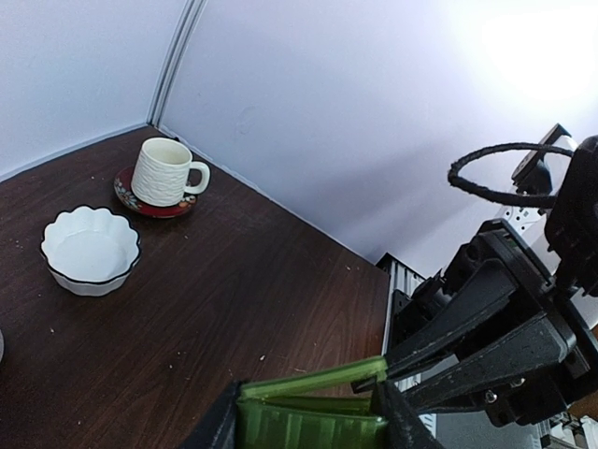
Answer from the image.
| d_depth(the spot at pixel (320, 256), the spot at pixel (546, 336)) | 542 mm |
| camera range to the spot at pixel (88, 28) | 383 mm |
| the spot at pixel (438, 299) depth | 483 mm |
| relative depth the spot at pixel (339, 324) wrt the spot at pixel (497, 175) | -81 mm |
